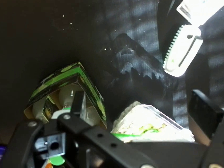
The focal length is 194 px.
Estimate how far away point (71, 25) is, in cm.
39.7
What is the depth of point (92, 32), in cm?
40.5
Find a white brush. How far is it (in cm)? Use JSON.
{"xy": [184, 50], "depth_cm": 37.4}
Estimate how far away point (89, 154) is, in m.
0.10
